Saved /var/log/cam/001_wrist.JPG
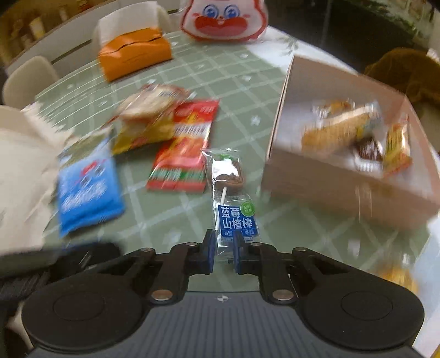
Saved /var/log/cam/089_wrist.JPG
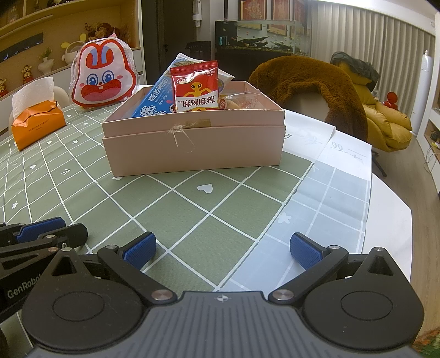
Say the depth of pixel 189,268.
Estimated at 13.7 cm.
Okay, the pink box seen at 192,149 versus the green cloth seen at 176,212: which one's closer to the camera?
The green cloth is the nearer one.
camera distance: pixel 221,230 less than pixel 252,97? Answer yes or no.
Yes
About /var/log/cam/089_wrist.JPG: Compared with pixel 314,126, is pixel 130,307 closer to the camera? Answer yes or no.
Yes
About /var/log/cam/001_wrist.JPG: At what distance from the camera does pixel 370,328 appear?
I'd say 3.3 cm.
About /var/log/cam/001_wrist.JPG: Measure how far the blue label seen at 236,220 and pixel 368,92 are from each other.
I'd say 27.6 cm.
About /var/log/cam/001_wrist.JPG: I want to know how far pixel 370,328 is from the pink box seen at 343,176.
That's roughly 13.0 cm.
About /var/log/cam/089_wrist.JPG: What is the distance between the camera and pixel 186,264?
I'd estimate 14.0 cm.
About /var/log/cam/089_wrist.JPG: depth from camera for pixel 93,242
I'd estimate 14.8 cm.
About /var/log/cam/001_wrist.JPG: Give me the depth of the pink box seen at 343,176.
Approximately 14.1 cm.
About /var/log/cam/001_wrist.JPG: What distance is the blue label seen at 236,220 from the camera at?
Roughly 13.8 cm.
